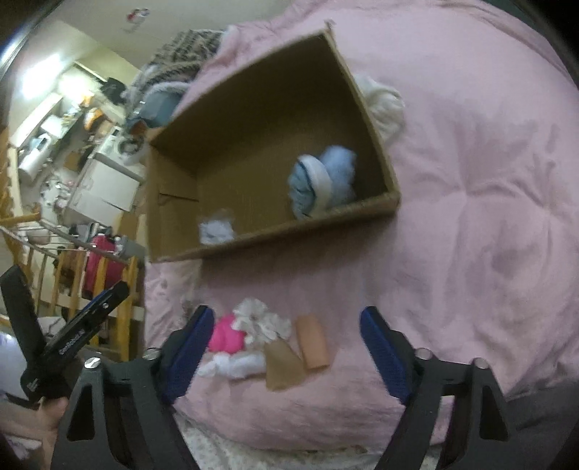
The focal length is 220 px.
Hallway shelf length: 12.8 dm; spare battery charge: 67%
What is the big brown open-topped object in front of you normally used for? Holding or storing things
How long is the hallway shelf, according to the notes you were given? The hallway shelf is 12.8 dm long.
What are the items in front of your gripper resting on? A pink bed sheet
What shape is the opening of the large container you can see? Rectangular
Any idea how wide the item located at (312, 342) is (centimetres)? 2.5
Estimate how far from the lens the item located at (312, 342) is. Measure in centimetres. 18.5
